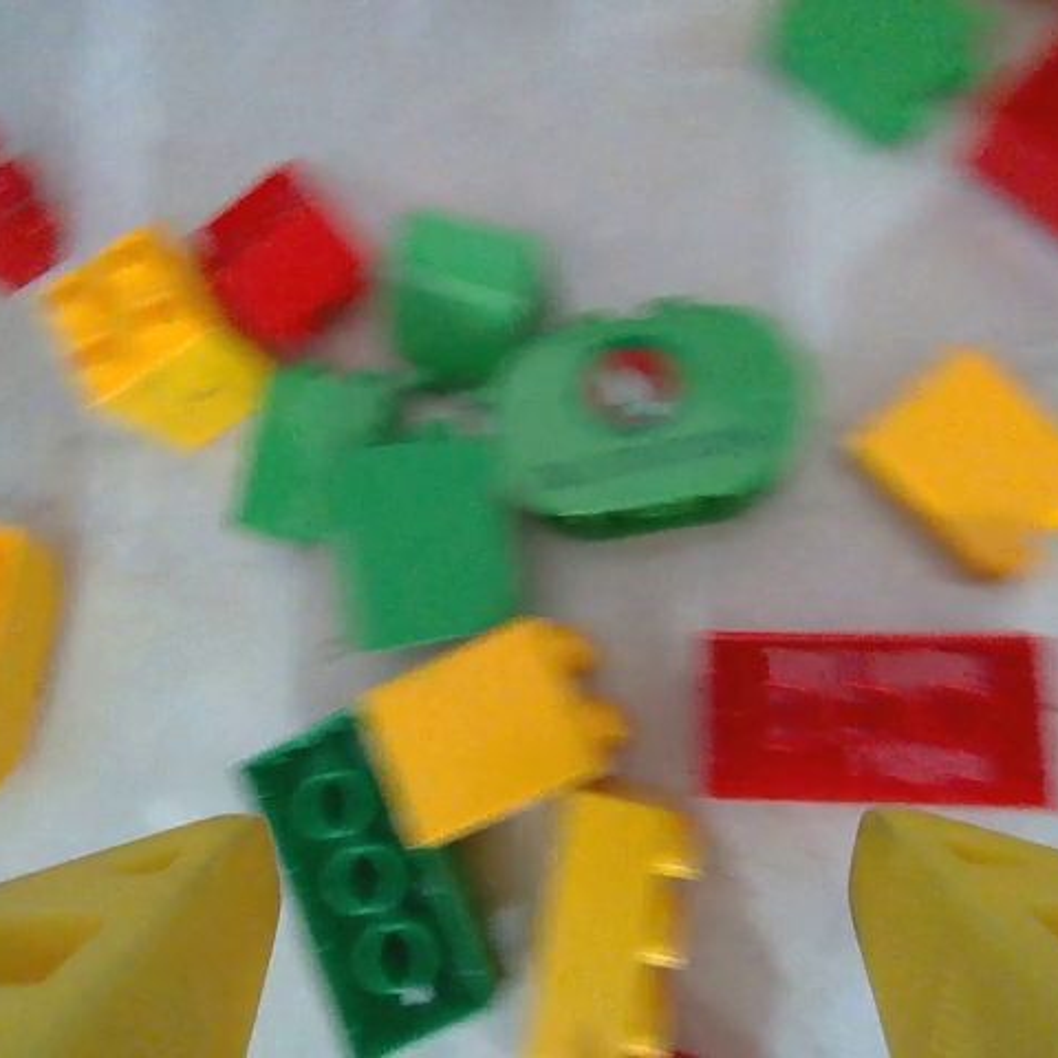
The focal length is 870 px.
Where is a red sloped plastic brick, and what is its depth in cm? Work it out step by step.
Position in the image: (814, 717)
Endpoints: (704, 718), (1043, 721)
Span in the image = √((1043 - 704)² + (721 - 718)²) = 339 px
Physical span ≈ 6.0 cm
Depth = focal length · physical span / span in the image = 870 · 6.0 / 339 = 15.4 cm
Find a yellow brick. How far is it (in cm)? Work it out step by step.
Position in the image: (981, 463)
Endpoints: (908, 394), (1052, 531)
Span in the image = √((1052 - 908)² + (531 - 394)²) = 199 px
Physical span ≈ 3.8 cm
Depth = focal length · physical span / span in the image = 870 · 3.8 / 199 = 16.6 cm
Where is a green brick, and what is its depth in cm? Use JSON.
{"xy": [404, 953], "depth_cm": 17.1}
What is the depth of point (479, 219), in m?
0.217
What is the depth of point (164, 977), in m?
0.068
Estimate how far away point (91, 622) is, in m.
0.215
